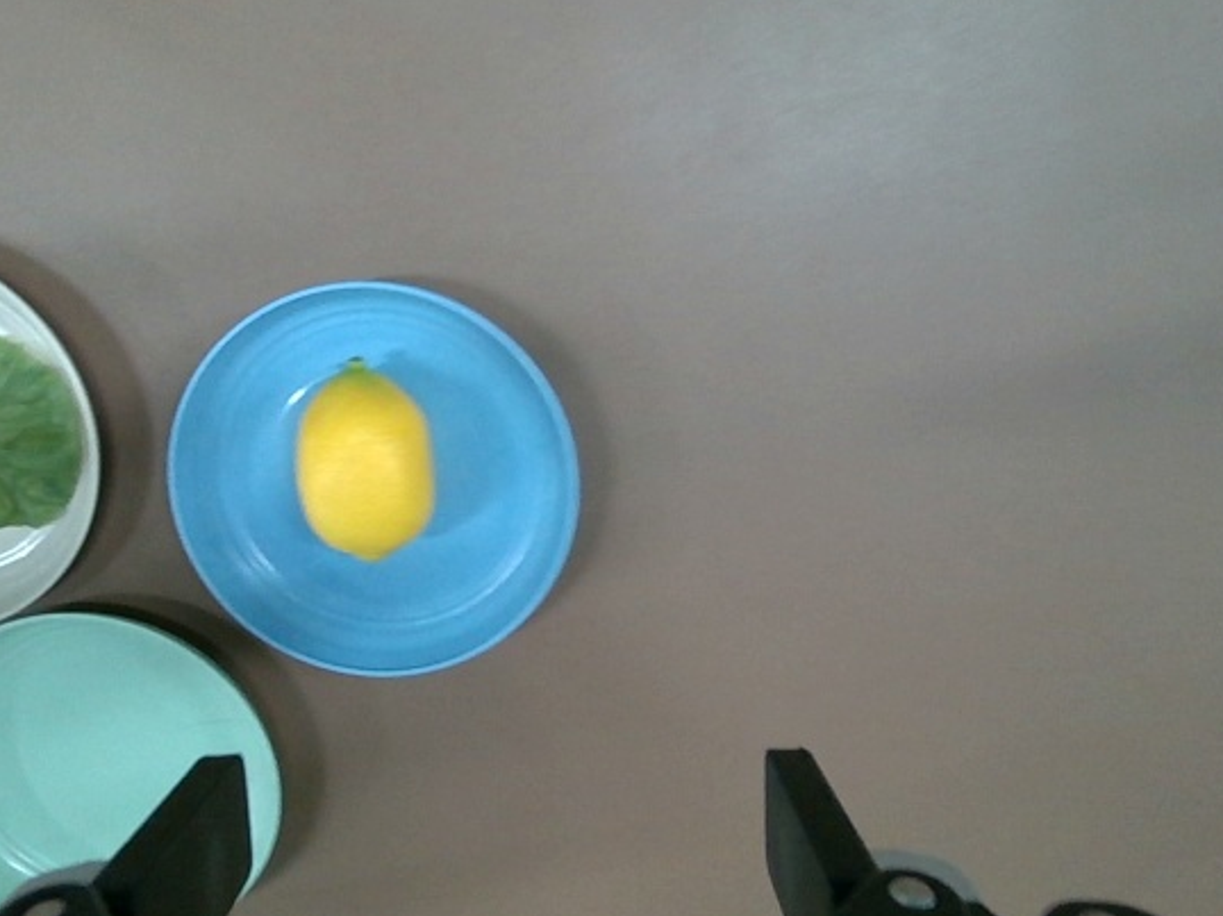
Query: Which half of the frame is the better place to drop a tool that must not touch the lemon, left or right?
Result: Right.
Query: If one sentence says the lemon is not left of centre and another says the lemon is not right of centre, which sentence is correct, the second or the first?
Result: The second.
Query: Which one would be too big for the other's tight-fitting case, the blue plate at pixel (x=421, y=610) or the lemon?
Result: The blue plate.
